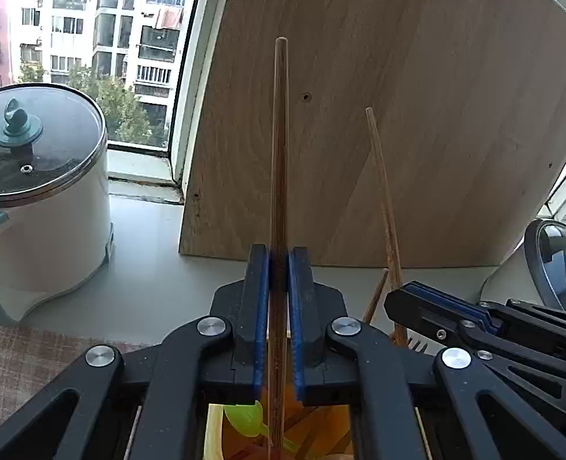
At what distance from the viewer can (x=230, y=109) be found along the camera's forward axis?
0.30 m

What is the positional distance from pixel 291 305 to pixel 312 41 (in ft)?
0.82

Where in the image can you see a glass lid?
(25, 150)

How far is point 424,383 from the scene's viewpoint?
72 millimetres

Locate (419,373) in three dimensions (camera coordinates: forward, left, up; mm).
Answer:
(74, -31, -34)

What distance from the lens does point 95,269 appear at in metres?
0.33

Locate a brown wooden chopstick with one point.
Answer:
[278,160]

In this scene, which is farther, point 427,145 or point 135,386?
point 427,145

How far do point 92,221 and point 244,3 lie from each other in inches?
9.00

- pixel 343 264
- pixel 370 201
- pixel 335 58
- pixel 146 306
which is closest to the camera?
pixel 335 58

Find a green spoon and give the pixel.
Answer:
(243, 415)

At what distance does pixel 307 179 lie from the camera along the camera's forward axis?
1.184ft

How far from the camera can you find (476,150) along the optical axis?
381 millimetres

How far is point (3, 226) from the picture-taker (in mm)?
197

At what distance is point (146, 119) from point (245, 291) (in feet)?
1.31

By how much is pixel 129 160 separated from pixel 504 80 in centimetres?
48.2

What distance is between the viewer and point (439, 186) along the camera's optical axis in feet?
1.33

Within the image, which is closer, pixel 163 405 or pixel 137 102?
pixel 163 405

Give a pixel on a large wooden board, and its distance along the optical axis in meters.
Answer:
[391,90], 0.312 meters

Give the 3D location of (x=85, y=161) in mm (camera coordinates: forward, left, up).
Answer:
(242, 152, 48)

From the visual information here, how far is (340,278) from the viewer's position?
45.0 centimetres
